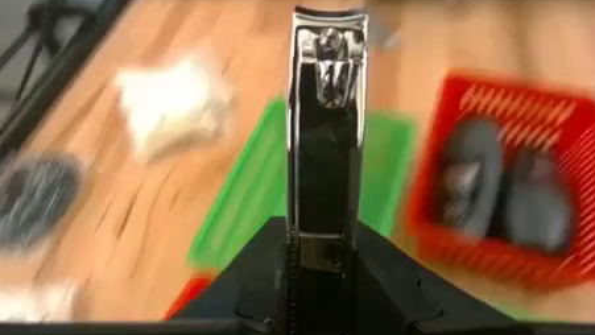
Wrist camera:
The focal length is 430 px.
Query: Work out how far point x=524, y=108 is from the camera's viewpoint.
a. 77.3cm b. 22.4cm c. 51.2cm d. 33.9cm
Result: d
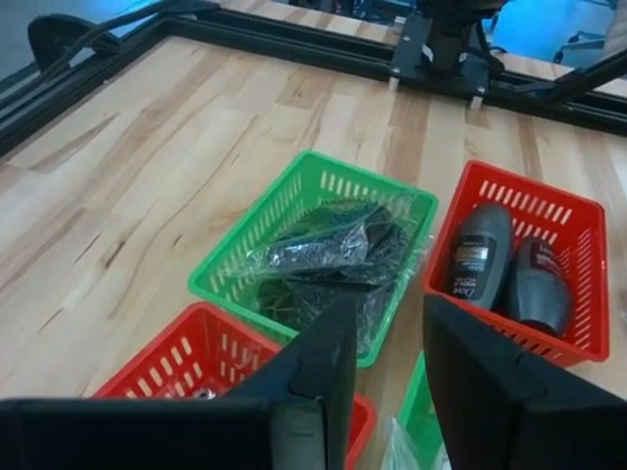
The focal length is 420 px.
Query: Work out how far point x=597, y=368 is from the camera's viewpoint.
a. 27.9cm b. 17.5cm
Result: a
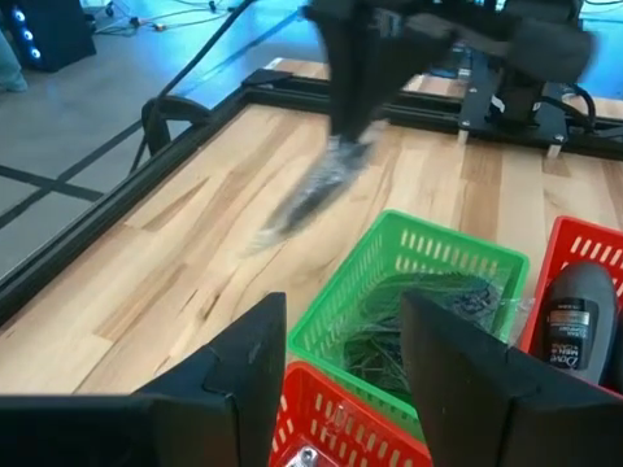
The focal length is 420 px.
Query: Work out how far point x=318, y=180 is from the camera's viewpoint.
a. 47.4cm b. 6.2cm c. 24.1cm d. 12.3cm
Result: c
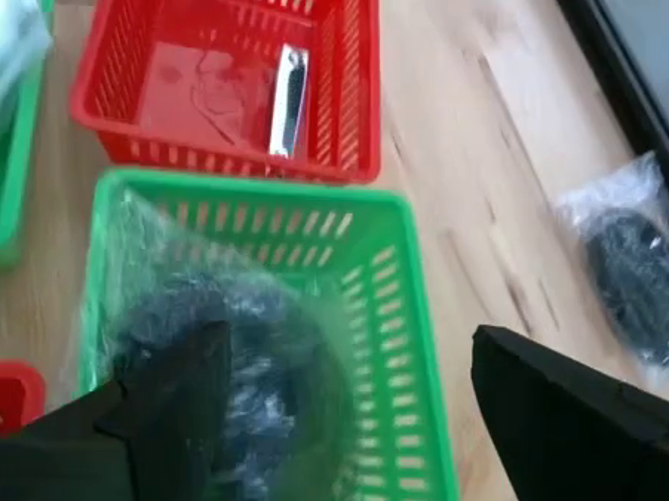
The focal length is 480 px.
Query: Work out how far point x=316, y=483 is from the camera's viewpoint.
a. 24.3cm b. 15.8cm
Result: b
